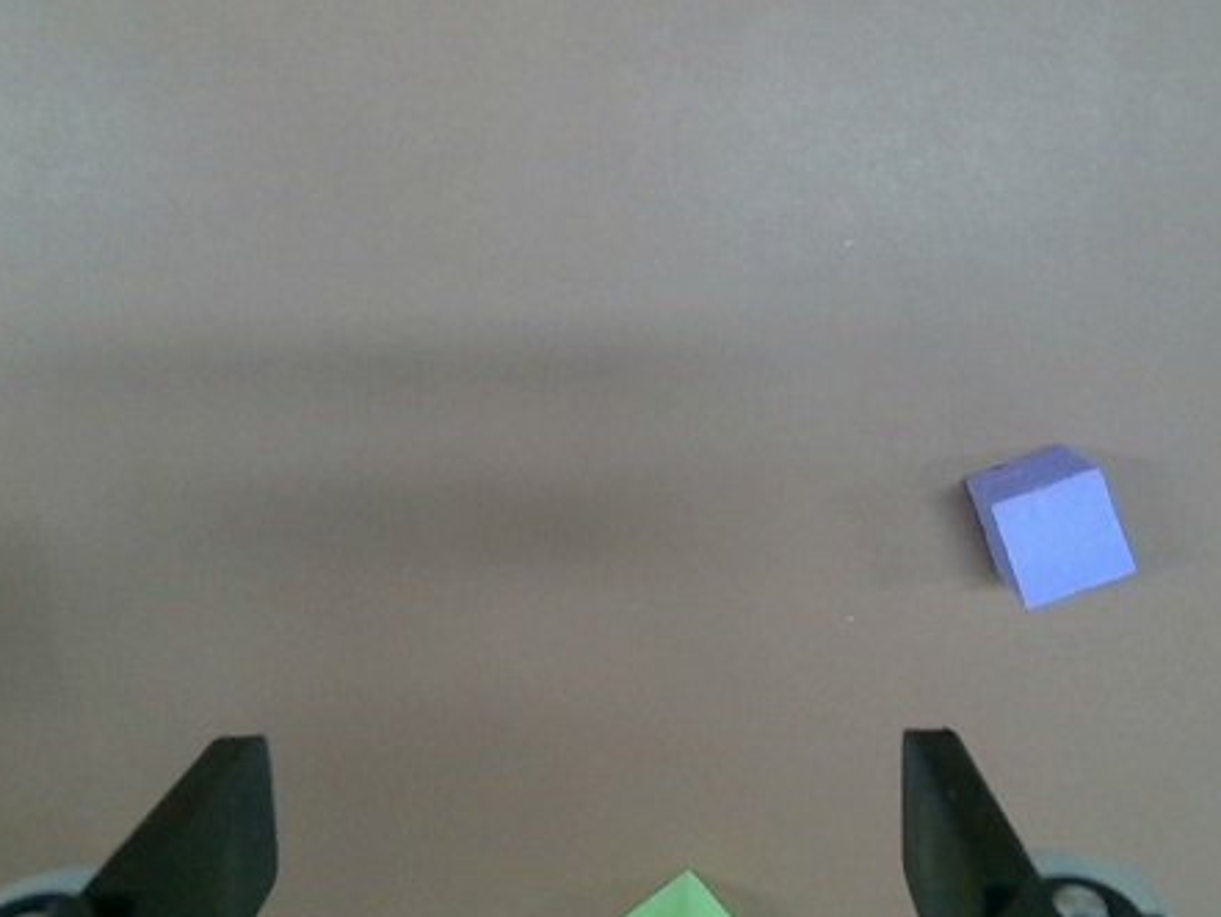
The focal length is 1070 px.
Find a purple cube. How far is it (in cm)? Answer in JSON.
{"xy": [1045, 506], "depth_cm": 53.9}
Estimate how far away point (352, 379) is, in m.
0.613
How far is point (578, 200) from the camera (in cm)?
59.3
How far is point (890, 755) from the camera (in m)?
0.621
